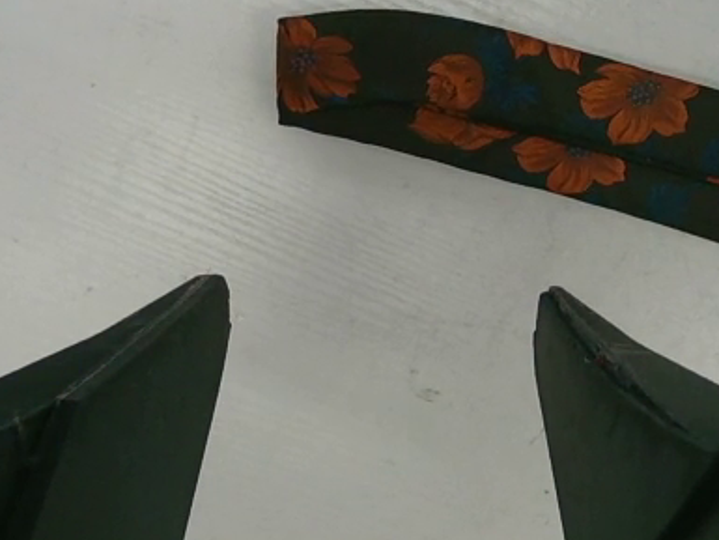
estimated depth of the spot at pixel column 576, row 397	11 centimeters
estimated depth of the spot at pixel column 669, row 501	7 centimeters
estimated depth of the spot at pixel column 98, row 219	29 centimeters
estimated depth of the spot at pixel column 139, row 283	30 centimeters
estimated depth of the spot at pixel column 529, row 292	30 centimeters
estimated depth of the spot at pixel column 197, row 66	27 centimeters
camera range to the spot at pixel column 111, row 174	28 centimeters
